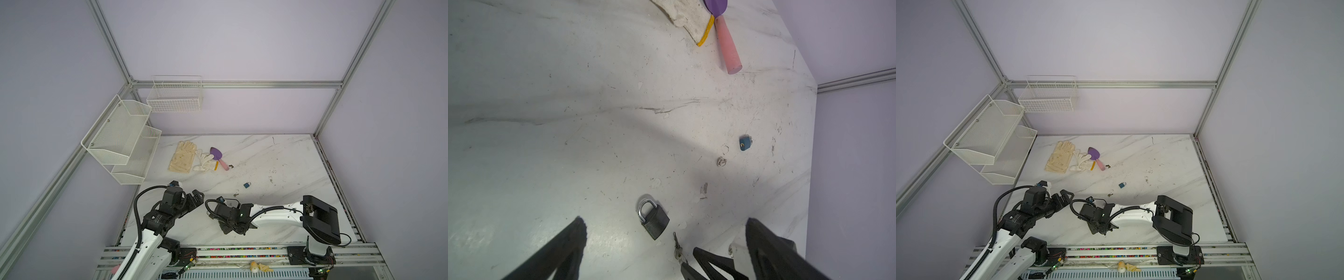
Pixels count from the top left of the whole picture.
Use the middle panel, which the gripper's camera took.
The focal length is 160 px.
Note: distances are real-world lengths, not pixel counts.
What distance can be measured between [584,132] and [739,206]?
332mm

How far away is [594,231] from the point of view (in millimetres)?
181

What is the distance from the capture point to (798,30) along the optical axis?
54.2 centimetres

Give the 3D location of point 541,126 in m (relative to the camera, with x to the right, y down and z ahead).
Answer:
(-0.128, -0.013, 0.153)

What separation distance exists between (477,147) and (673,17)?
0.257 metres

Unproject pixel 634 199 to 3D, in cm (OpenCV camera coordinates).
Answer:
(-5.0, 7.2, 20.9)

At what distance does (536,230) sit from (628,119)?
140 mm

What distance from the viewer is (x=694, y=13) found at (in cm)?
26.4

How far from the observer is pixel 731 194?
334mm

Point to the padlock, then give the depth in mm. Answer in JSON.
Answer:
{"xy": [654, 222], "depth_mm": 213}

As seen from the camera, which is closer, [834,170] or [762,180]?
[762,180]

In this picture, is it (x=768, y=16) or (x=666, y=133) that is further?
(x=768, y=16)

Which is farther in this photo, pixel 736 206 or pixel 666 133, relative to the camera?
pixel 736 206

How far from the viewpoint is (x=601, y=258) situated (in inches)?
7.29

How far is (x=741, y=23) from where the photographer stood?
362mm

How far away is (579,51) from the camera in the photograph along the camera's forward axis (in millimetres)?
173

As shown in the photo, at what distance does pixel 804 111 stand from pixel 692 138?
1.907ft

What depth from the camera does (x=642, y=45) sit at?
21.7cm
